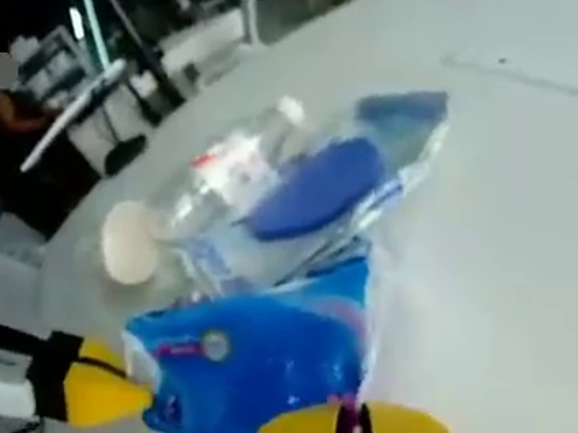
So how far away from us is the surface at (232, 369) in this picture? Use cm. Number only. Answer: 14.0
distance camera the surface at (219, 115)
Use cm. Number only. Answer: 48.9
Does the surface at (123, 191) or the surface at (327, 148) sit farther from the camera? Answer: surface at (123, 191)
How far away from the viewer does the surface at (288, 351) sit? Use cm. Number only. Answer: 13.0
Where along the depth axis is the surface at (549, 404), counting from the camera? Use cm. Number only. Answer: 10.0
Camera-to-surface at (132, 31) range? Use cm. Number only. Answer: 62.7
Between the surface at (123, 191) and the surface at (219, 115), what's the distance? Use cm. Number only. Answer: 17.9
